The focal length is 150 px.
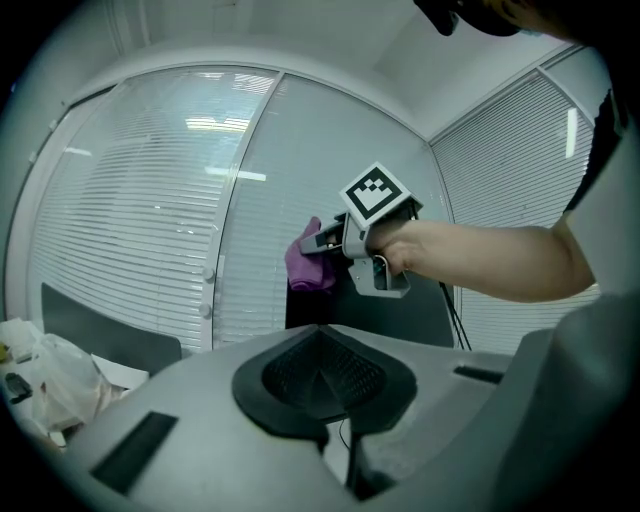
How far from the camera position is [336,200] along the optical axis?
0.54 metres

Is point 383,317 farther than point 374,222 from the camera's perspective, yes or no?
Yes

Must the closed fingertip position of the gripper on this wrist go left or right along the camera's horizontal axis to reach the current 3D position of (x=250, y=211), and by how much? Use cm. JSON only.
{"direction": "left", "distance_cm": 21.7}

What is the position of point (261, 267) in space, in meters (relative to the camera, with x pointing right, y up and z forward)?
(-0.165, -0.034, 0.410)

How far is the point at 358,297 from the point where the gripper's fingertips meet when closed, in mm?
231

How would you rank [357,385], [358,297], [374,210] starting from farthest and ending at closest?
1. [358,297]
2. [374,210]
3. [357,385]

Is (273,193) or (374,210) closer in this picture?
(374,210)

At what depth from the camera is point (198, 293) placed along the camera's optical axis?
323 millimetres

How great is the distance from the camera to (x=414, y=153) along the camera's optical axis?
0.90 m

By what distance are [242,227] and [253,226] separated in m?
0.03

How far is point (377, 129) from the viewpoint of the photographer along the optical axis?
2.557 ft

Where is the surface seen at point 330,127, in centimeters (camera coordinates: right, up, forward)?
(5.3, 64.1, 62.1)

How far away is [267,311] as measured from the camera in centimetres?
39.3

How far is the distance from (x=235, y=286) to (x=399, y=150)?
117.1cm

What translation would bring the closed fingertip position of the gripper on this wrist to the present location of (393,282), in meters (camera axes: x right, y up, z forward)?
(0.090, 0.018, 0.078)

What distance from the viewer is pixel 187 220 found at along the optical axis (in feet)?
1.12

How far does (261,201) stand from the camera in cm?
44.1

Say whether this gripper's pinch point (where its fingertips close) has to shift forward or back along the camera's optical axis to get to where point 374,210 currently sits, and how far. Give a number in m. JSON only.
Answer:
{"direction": "forward", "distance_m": 0.050}

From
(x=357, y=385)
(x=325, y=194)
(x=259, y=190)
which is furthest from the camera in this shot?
(x=325, y=194)

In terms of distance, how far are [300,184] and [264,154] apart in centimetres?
17.8

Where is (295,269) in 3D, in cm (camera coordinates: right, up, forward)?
(-4.2, -2.4, 25.9)

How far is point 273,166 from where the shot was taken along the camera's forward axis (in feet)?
1.56

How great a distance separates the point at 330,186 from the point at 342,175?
91 millimetres

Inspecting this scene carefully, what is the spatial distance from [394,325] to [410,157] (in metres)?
1.09

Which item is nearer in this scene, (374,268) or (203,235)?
(374,268)

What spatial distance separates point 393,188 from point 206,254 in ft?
1.43

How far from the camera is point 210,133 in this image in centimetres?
39.4
